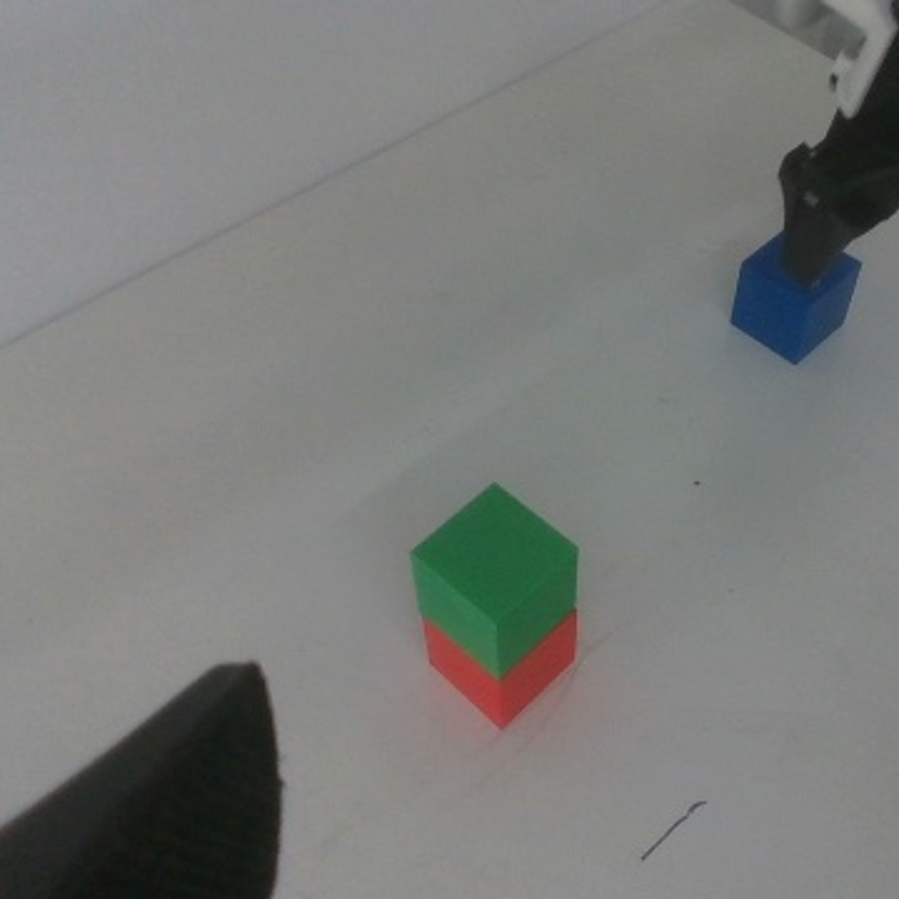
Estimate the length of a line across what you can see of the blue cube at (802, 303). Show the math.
True span ≈ 6.9 cm
Edges: (738, 284), (845, 316)
Apparent span = sqrt((845 - 738)^2 + (316 - 284)^2) = 112 px
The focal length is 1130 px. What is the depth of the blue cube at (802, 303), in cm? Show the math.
Depth = focal length * true span / apparent span = 1130 * 6.9 / 112 = 69.6 cm
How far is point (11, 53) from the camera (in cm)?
56.9
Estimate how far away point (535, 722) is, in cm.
54.0
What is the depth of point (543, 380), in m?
0.676
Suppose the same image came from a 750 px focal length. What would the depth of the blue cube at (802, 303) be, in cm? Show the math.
Depth = focal length * true span / apparent span = 750 * 6.9 / 112 = 46.2 cm
